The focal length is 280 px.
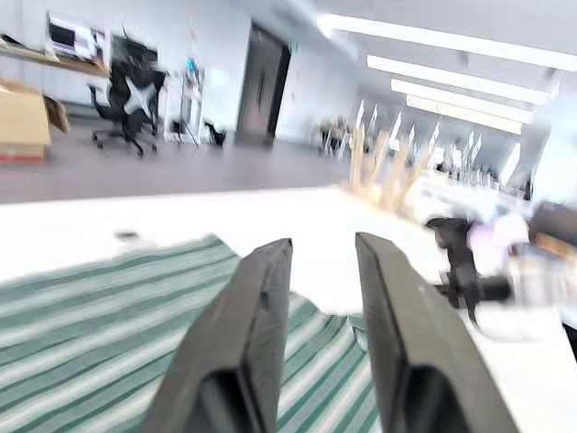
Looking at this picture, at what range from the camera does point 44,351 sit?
23.3cm

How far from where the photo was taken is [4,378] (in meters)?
0.20

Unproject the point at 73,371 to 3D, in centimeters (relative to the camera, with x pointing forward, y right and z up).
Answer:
(22.5, -17.6, -12.7)

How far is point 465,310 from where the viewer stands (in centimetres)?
36.1

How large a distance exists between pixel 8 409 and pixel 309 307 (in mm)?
288

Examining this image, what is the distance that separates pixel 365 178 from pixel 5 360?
945mm

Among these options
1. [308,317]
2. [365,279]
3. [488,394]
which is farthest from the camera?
[308,317]

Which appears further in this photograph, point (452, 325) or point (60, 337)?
point (60, 337)

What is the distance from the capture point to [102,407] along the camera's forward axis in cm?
20.5

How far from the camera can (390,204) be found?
0.92 meters

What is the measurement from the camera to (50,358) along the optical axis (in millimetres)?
230

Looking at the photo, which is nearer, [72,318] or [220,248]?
[72,318]

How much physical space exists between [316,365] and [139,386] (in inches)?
6.36

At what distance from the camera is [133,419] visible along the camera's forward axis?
20.2 cm

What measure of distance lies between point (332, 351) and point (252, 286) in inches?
10.91

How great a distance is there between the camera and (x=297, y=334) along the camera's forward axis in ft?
1.02

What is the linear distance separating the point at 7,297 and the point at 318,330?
323 mm

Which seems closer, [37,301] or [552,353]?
[37,301]

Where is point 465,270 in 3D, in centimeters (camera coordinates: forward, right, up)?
(36.5, 23.9, -7.3)

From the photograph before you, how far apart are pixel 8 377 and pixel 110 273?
14.6 cm

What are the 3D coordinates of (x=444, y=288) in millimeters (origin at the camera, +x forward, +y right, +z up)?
(377, 218, -101)

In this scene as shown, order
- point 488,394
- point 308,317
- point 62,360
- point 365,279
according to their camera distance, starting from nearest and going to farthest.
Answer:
point 488,394, point 365,279, point 62,360, point 308,317

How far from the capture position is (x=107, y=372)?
0.757ft
